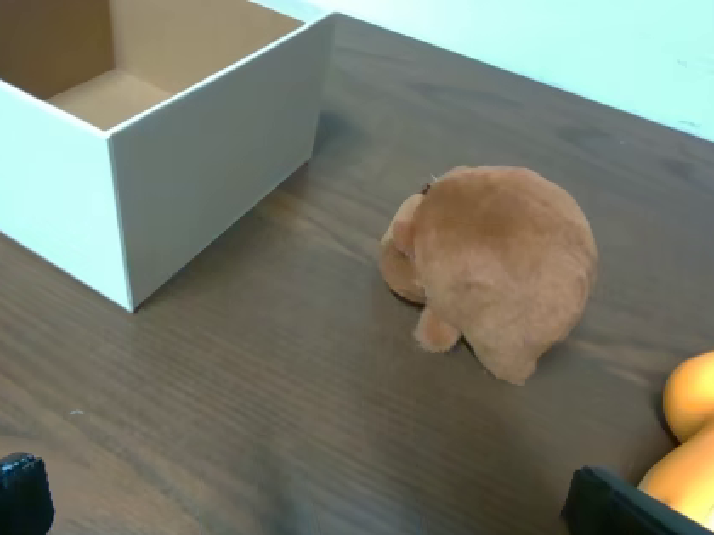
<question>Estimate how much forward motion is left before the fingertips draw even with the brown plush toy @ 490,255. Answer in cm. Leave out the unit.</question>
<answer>16.3</answer>
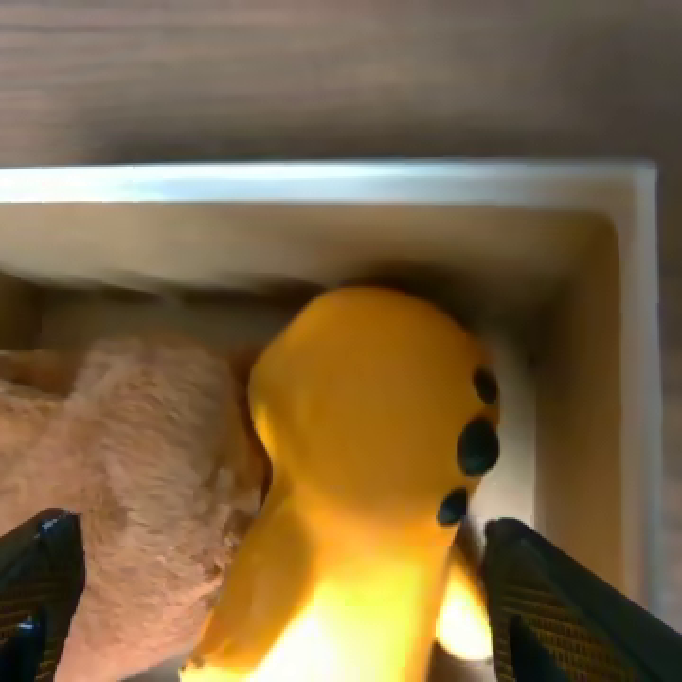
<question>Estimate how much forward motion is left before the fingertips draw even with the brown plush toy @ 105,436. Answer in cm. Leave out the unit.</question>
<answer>4.3</answer>
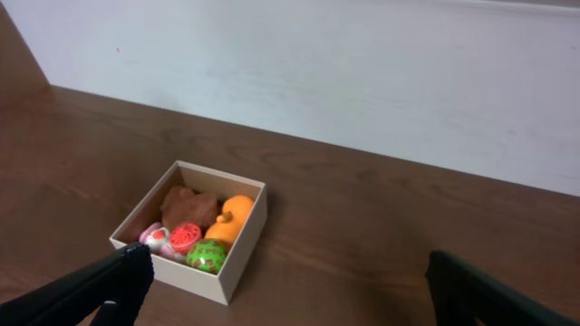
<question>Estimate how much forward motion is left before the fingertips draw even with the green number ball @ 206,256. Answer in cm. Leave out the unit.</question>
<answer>26.2</answer>
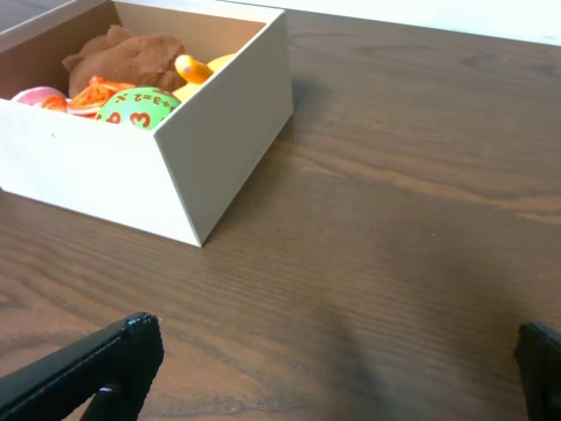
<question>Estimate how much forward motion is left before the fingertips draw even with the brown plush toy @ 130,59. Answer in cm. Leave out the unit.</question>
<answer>24.9</answer>
